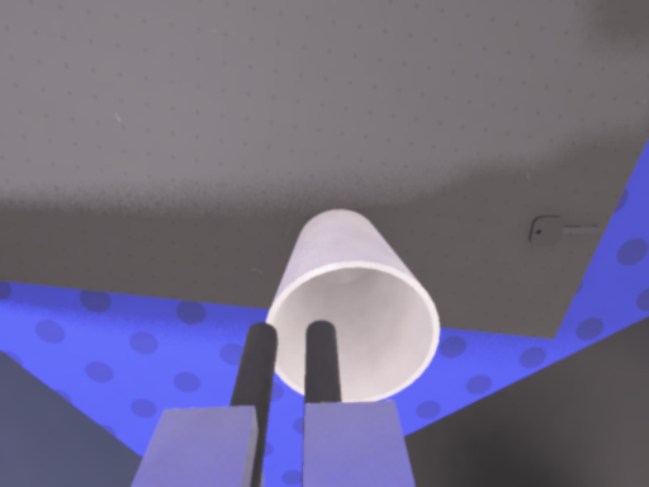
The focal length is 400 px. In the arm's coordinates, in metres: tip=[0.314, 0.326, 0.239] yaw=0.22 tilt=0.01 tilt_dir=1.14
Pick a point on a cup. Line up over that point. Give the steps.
Cup: pixel (358, 307)
Going straight down, the gripper lands at: (302, 189)
Gap right in the image: about 0.035 m
Gap up in the image: about -0.076 m
Image right, in the arm's axes = (cos(yaw), sin(yaw)) = (cos(0.22), sin(0.22)) = (0.976, 0.218)
Image up, in the arm's axes = (-sin(yaw), cos(yaw)) = (-0.218, 0.976)
Move = gap right * image right + gap up * image up = 0.035 * (0.976, 0.218) + (-0.076) * (-0.218, 0.976) = (0.051, -0.067) m
Goal = tip + move = (0.314, 0.326) + (0.051, -0.067) = (0.365, 0.259) m
Length of the move = sqrt(0.051^2 + (-0.067)^2) = 0.084 m
Lined up to begin with (within 0.02 m)? 0.084 >= 0.02, so no
